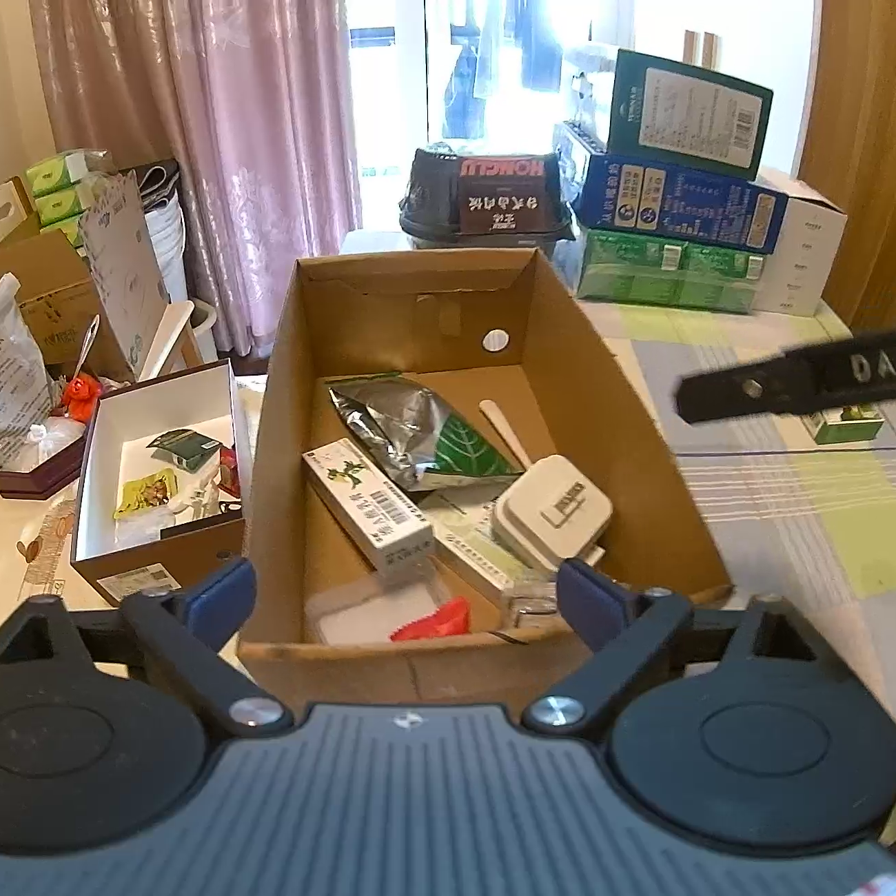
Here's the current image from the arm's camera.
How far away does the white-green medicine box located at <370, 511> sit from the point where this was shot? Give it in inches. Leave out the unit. 12.6
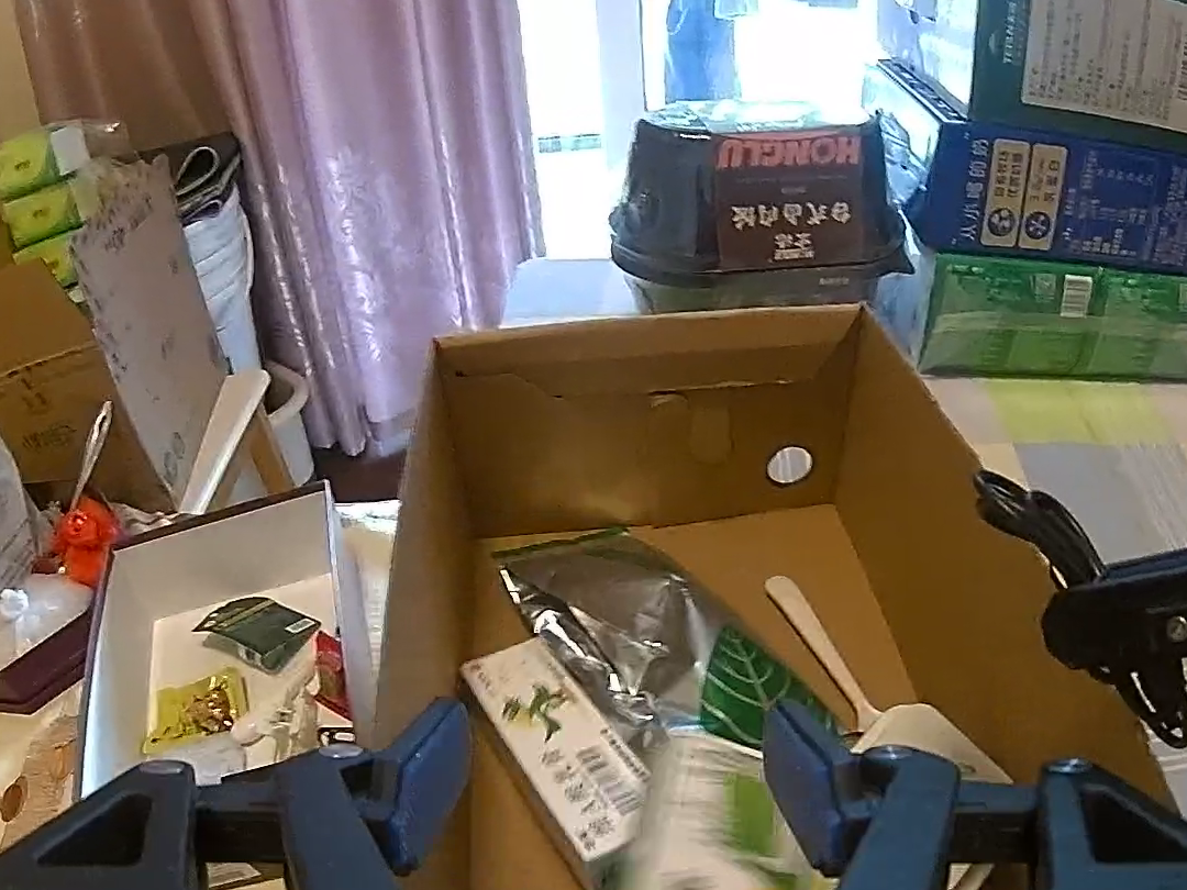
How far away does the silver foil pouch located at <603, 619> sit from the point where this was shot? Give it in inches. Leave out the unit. 13.9
